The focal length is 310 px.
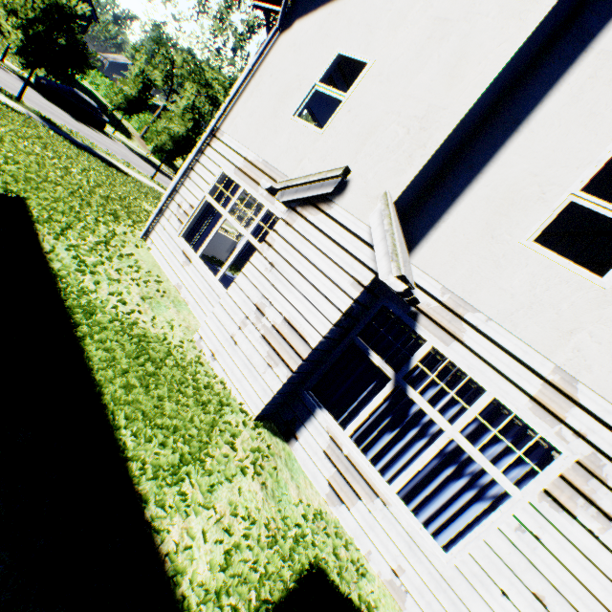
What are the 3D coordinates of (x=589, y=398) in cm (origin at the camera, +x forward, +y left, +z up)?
(337, -312, -102)

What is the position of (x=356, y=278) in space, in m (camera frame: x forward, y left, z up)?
(4.32, -0.71, 0.39)

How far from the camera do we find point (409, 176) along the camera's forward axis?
13.9 feet

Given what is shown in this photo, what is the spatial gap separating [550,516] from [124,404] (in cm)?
482

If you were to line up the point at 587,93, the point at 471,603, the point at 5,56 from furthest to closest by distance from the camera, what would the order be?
1. the point at 5,56
2. the point at 587,93
3. the point at 471,603

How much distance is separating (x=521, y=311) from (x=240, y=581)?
4155 millimetres

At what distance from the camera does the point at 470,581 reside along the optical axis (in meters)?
3.56

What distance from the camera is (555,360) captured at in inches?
141

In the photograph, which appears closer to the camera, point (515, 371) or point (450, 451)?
point (515, 371)

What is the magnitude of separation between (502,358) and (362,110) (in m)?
4.74

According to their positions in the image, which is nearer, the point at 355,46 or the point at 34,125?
the point at 355,46

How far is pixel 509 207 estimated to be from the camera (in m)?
4.10

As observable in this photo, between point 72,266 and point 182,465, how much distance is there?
384 cm

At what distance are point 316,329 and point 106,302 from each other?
131 inches

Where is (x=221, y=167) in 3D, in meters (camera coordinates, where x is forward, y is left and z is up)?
(7.16, 1.98, 3.23)

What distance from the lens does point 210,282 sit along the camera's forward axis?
260 inches

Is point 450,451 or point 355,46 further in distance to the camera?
point 355,46

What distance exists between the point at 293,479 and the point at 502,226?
4538 mm

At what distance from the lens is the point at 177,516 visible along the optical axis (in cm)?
281

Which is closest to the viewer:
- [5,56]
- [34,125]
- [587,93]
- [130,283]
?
[587,93]

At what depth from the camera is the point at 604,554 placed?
310cm

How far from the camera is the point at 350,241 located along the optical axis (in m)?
4.48

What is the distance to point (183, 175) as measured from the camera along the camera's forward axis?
7.69m
